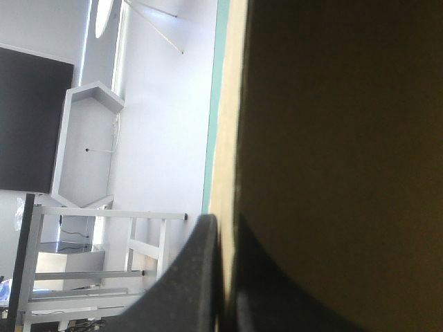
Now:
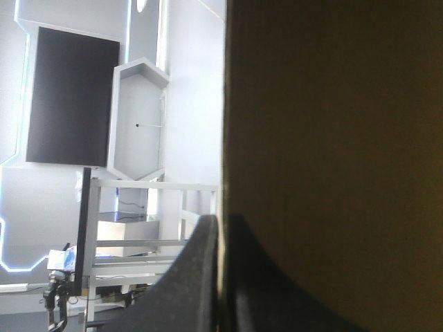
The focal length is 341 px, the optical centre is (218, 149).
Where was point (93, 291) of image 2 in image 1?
[28, 329]
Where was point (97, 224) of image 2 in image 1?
[36, 255]
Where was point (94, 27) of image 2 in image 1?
[47, 48]
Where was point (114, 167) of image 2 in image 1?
[59, 194]
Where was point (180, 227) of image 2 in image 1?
[127, 258]
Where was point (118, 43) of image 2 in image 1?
[72, 65]
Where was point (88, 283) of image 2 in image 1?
[23, 319]
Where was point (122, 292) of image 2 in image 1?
[59, 329]
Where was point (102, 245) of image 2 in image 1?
[41, 277]
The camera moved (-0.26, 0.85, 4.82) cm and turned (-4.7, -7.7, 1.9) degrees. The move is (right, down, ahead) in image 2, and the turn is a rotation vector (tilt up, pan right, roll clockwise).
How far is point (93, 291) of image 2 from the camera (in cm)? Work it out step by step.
Match in image 1: (28, 329)
Lens distortion: small
Corrected for the turn = (28, 329) rotated by (4.7, 7.7, -1.9) degrees = (95, 290)
Parallax in x = 95 - 93 = 2 px, too small to triangulate
Depth ≈ 247.0 cm
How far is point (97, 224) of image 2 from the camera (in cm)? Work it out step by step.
Match in image 1: (36, 255)
Lens distortion: small
Corrected for the turn = (36, 255) rotated by (4.7, 7.7, -1.9) degrees = (97, 225)
Parallax in y = 225 - 224 = 1 px, too small to triangulate
Depth ≈ 236.5 cm
